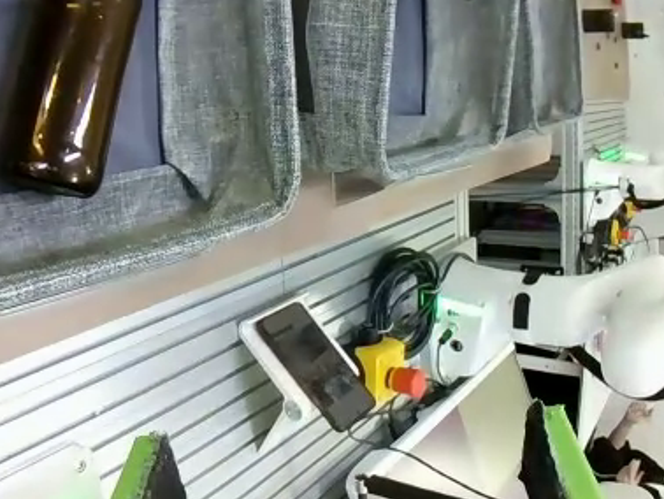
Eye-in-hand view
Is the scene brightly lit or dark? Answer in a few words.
Brightly lit
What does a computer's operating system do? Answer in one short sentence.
It manages the computer's hardware and lets other programs run.
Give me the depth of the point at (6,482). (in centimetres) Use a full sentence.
The point at (6,482) lies at roughly 43.7 centimetres from the camera.
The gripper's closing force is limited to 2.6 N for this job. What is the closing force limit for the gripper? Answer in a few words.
2.6 N
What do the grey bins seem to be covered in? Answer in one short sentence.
They seem to be covered in woven fabric.
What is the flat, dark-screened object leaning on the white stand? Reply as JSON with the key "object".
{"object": "smartphone"}
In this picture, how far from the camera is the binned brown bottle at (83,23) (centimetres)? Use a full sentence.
As far as I can tell, the binned brown bottle at (83,23) is 27.9 centimetres from the camera.
